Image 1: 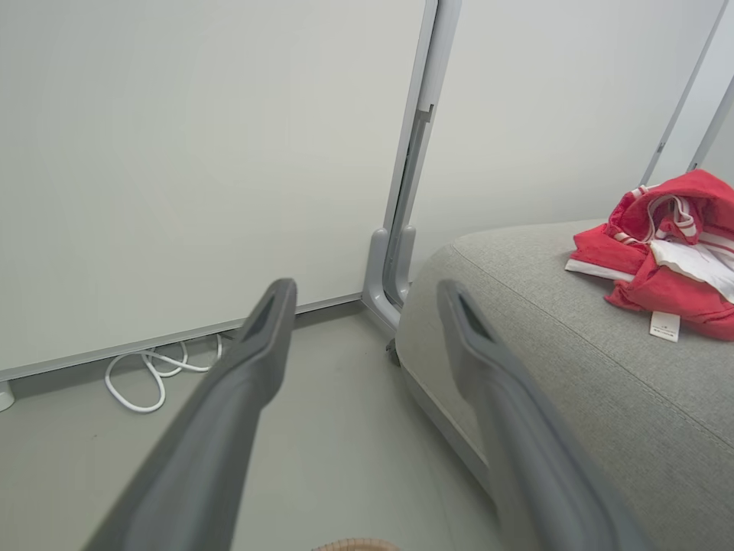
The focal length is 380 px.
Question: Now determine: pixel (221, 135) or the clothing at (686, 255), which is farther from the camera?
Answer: pixel (221, 135)

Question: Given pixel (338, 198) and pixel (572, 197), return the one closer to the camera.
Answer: pixel (338, 198)

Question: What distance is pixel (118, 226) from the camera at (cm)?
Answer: ~54.0cm

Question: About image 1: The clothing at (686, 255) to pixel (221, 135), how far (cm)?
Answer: ~60.7cm

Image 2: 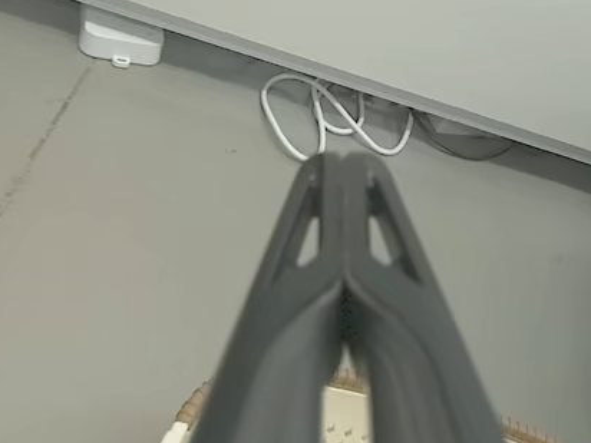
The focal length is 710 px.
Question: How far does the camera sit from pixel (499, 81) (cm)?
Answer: ~81.3cm

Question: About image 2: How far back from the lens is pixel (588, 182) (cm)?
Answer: ~97.5cm

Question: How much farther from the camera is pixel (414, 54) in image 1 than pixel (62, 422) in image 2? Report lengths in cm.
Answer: 9.0cm

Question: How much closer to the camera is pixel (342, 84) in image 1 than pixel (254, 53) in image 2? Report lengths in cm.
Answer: 21.1cm

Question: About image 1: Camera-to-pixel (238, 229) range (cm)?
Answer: ~64.0cm

